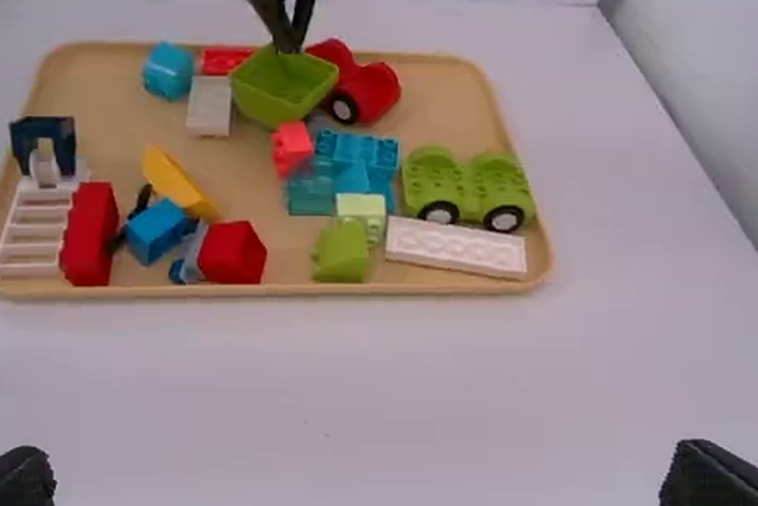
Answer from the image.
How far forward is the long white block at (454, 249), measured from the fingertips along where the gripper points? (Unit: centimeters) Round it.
Approximately 32 cm.

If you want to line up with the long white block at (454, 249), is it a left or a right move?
My answer: right.

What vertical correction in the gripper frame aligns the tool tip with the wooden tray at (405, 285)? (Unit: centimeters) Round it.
You'd move 13 cm down.

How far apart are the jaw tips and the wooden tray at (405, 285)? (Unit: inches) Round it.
13 in in a straight line.

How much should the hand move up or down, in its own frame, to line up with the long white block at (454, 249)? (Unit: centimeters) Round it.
It's 12 cm down.

